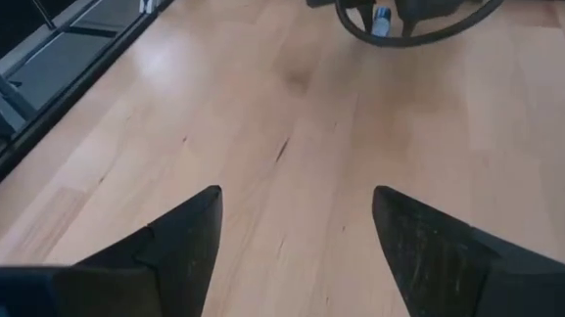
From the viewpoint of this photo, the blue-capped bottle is 321 millimetres away.
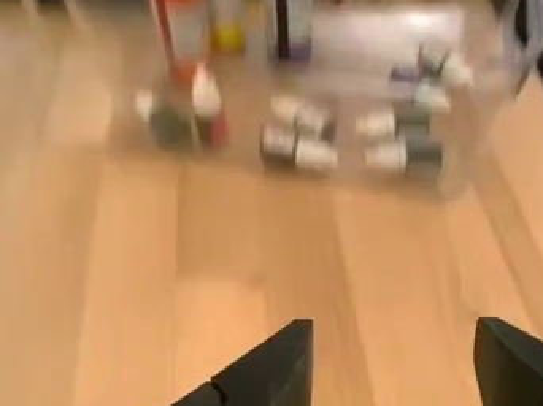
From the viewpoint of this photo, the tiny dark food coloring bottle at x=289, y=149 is 330 millimetres away.
